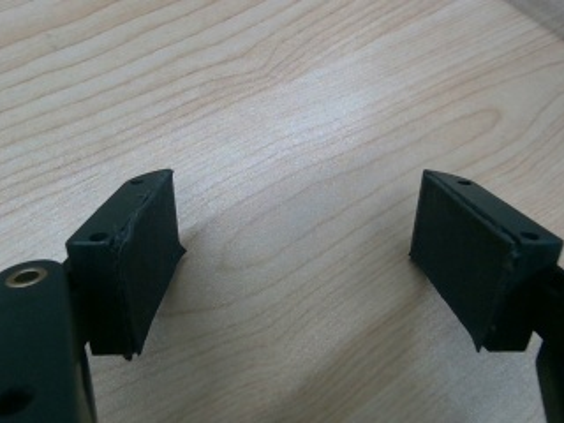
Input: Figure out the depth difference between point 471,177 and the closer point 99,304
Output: 0.052 meters
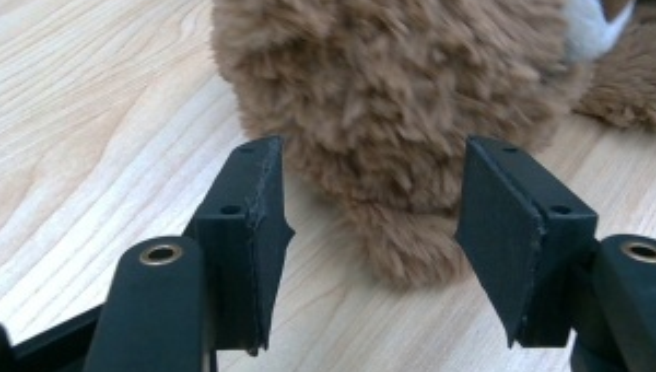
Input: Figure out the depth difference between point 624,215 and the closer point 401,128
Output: 0.043 meters
